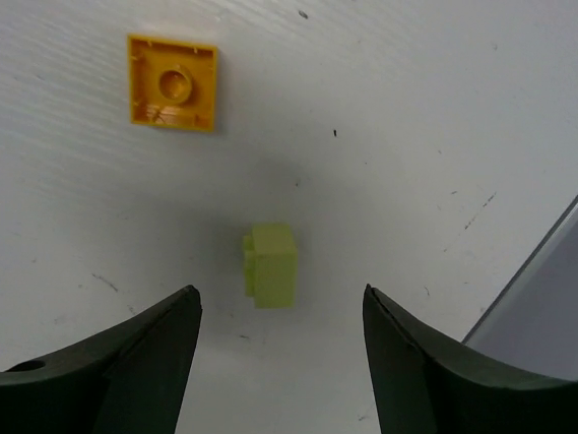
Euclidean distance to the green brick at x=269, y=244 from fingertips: 46 millimetres.
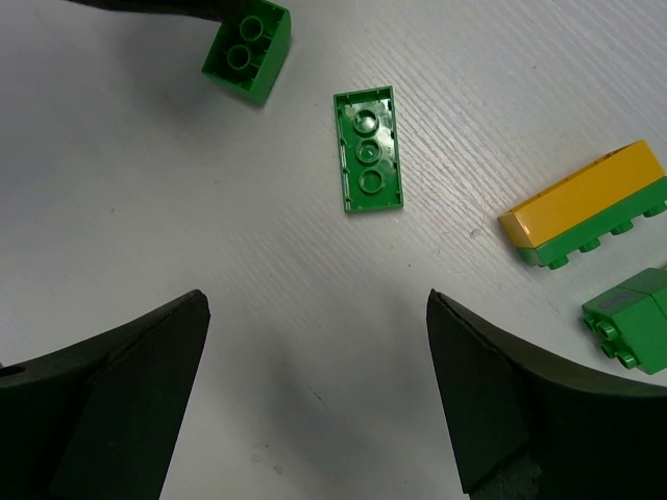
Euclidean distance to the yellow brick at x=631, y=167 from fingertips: 153 millimetres.
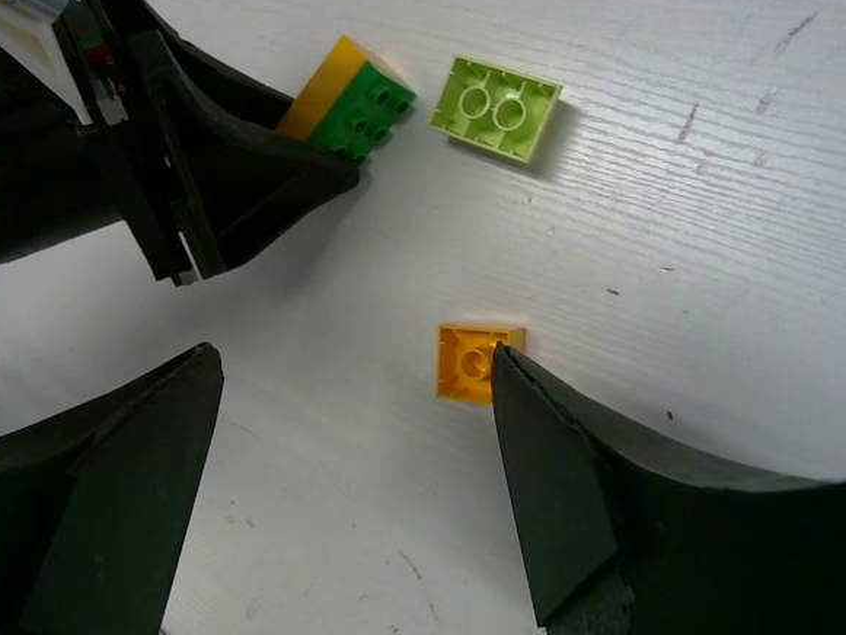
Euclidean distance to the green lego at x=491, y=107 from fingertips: 133 millimetres.
